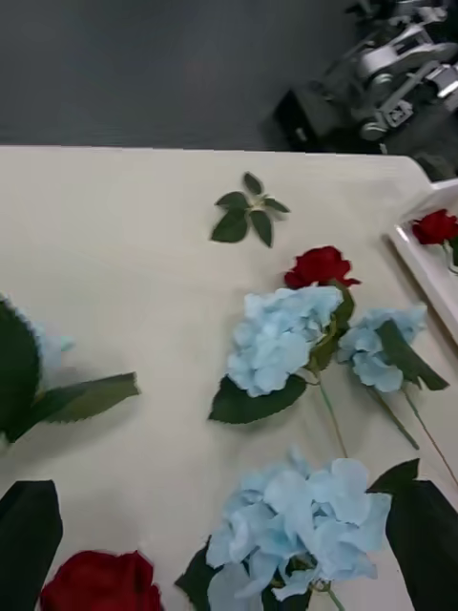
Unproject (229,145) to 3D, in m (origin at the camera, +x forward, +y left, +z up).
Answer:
(1.931, -0.013, 0.830)

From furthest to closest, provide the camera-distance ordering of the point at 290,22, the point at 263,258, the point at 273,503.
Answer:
the point at 290,22 > the point at 263,258 > the point at 273,503

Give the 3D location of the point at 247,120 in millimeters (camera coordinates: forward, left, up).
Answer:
(2115, -117, 1052)

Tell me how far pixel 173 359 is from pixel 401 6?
2.255 metres

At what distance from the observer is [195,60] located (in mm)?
2090

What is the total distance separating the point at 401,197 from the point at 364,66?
1385 mm

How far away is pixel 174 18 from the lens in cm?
216.2

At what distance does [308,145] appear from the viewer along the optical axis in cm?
214.9

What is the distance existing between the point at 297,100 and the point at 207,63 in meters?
0.564

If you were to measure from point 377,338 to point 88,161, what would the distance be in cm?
38.9

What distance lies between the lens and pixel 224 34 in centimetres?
240.0

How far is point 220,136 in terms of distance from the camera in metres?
1.922

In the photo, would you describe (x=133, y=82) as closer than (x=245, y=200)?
No

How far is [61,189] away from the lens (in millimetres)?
382

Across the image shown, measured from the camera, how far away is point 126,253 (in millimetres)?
393

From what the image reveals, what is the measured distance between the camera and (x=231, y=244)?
1.585ft

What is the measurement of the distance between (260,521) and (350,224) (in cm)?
53.5

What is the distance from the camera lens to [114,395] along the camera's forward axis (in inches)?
11.97

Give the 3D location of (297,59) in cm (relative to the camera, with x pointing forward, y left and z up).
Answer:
(285.5, -54.1, 189.9)

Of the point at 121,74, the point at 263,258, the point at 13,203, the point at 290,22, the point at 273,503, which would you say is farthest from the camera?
the point at 290,22

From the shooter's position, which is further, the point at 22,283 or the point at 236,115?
the point at 236,115

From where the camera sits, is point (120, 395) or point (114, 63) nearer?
point (120, 395)

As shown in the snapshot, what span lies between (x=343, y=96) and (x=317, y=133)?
33.7 centimetres
